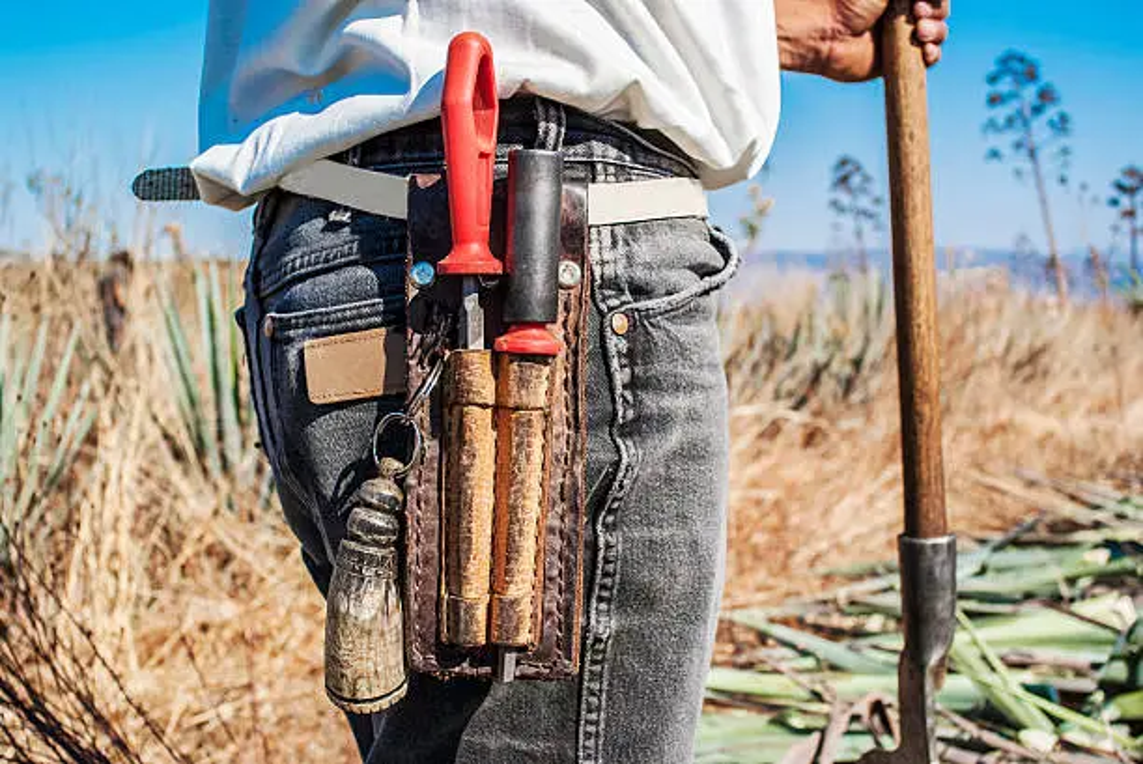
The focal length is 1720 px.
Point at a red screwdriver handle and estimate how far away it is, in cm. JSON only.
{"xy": [469, 154], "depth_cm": 92.0}
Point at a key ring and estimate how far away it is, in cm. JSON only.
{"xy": [409, 419], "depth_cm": 95.1}
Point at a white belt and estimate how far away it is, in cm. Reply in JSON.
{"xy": [596, 204], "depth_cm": 97.4}
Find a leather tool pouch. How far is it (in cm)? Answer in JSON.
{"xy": [559, 449], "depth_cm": 96.0}
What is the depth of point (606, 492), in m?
0.972
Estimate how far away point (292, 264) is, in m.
0.998
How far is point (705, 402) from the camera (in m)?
1.001
